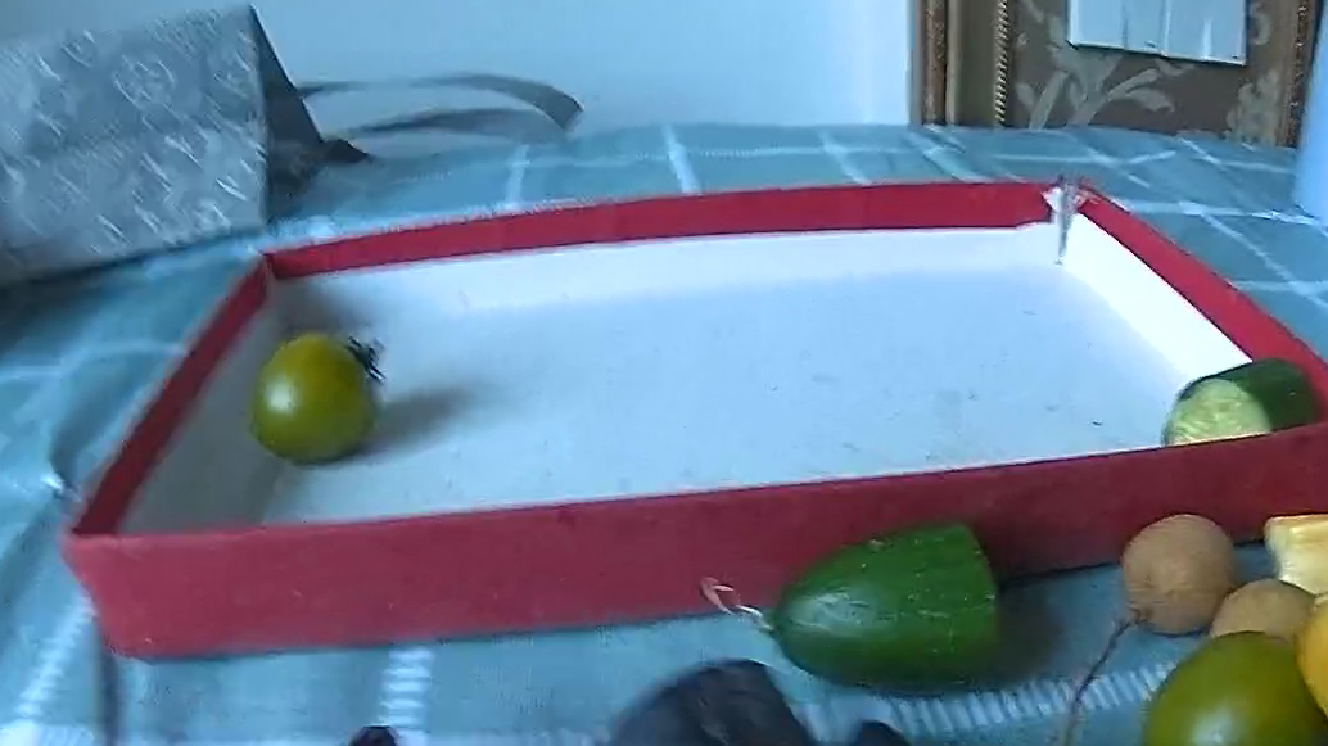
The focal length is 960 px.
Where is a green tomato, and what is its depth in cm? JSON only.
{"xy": [312, 397], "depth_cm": 24.7}
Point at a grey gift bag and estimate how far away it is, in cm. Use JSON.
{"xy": [85, 147], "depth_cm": 41.7}
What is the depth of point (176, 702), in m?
0.190
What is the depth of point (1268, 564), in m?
0.197
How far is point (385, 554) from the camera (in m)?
0.185
